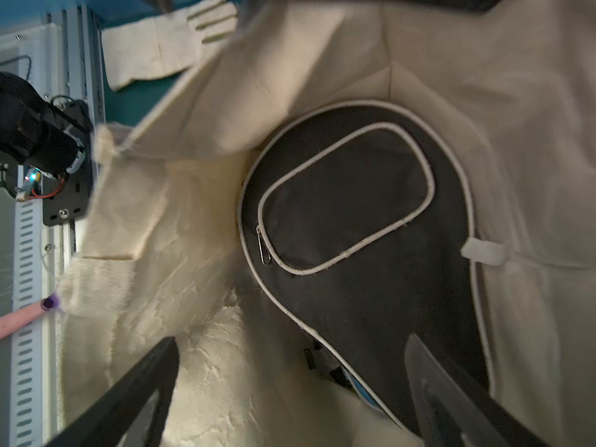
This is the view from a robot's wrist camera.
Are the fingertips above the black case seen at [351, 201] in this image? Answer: no
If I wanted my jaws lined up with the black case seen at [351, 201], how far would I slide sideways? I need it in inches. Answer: 2.5 in to the right
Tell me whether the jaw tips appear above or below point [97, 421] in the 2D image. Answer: above
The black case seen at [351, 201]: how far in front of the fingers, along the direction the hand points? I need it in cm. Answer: about 15.3 cm
